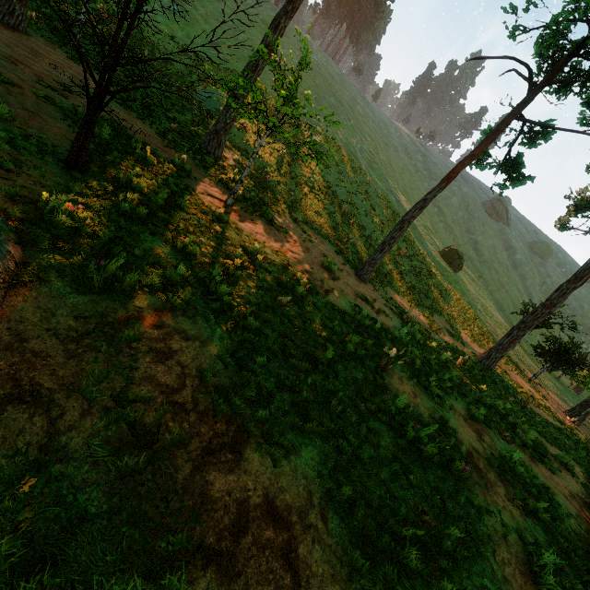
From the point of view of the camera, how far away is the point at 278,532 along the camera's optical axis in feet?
10.5

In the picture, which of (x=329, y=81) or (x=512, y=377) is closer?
(x=512, y=377)

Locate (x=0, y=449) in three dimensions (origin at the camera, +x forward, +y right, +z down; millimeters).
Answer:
(2432, -2428, 1273)

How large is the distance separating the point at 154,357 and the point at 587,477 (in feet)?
47.4

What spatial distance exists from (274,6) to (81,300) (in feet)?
264

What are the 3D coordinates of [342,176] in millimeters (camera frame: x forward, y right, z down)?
(29438, 4738, -11821)

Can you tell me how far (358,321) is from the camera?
9.02 metres

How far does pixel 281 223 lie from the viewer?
1347 centimetres

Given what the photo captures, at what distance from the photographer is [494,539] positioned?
501cm

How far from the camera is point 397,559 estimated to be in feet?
12.3

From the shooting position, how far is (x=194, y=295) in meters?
5.18

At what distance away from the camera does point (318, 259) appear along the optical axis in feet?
41.4

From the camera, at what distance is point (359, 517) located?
3.80 m

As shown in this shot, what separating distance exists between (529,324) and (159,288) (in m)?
20.3

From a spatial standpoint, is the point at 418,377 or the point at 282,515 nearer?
the point at 282,515

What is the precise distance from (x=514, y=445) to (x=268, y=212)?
11654mm

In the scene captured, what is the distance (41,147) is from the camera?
5.71 meters

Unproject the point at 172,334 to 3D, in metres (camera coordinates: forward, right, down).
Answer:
(4.23, -1.75, 0.56)

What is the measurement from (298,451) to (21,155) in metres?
6.74

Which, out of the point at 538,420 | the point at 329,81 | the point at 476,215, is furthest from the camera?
the point at 476,215

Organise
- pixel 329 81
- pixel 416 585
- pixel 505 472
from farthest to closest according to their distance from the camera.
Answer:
pixel 329 81, pixel 505 472, pixel 416 585

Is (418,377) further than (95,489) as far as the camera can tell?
Yes

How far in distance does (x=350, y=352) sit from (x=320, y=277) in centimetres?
407
